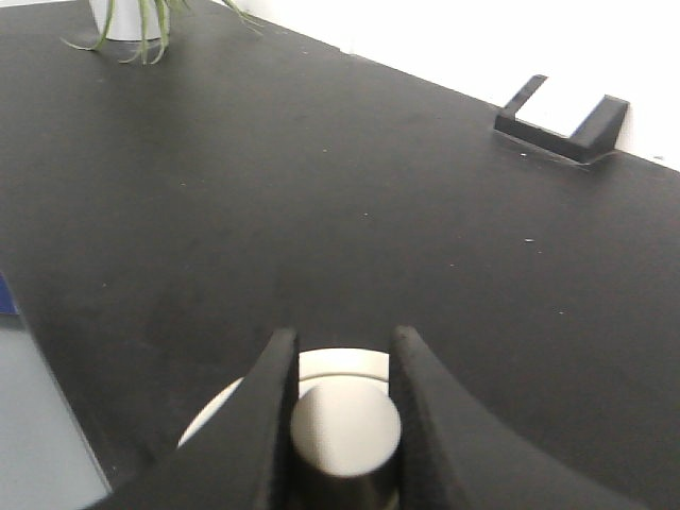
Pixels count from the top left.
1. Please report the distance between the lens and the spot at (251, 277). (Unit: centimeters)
48.6
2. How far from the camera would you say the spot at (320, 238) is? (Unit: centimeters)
54.3
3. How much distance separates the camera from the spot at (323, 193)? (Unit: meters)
0.620
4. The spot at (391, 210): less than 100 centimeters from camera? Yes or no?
yes
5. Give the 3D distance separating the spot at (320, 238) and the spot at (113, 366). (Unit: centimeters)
23.0
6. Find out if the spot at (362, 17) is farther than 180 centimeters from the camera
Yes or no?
no
